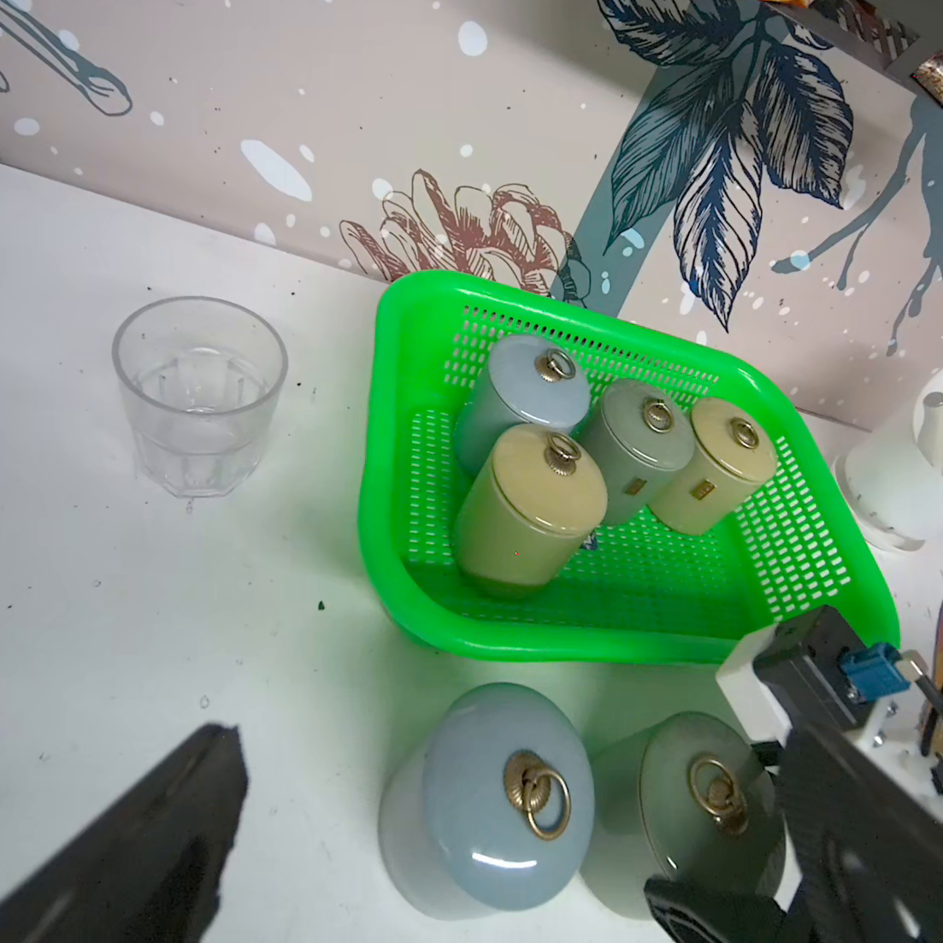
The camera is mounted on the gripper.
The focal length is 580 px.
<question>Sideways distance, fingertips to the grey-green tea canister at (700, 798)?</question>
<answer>3.3 inches to the right</answer>
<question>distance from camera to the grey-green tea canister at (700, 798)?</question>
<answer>10.2 inches</answer>
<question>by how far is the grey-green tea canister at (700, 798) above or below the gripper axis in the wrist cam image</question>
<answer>6.7 inches down</answer>
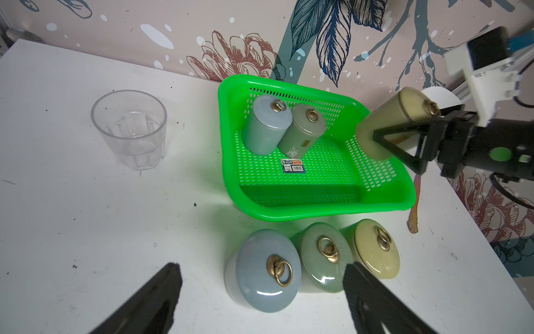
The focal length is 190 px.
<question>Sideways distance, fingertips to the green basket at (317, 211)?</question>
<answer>3.0 inches to the right</answer>
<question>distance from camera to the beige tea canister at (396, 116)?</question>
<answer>10.3 inches</answer>
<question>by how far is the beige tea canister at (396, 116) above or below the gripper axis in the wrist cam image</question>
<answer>1.0 inches up</answer>
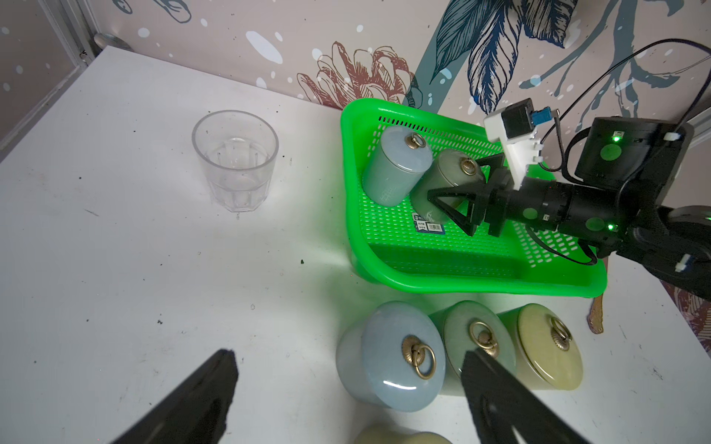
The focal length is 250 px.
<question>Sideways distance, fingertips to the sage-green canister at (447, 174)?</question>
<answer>5.0 inches to the right</answer>
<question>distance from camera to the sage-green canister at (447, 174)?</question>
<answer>13.0 inches</answer>
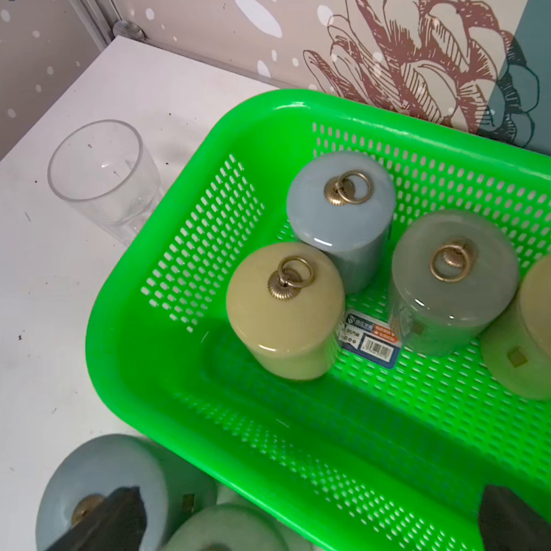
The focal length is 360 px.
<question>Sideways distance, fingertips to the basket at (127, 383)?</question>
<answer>4.4 inches to the left</answer>
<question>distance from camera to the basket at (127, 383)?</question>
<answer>8.7 inches</answer>
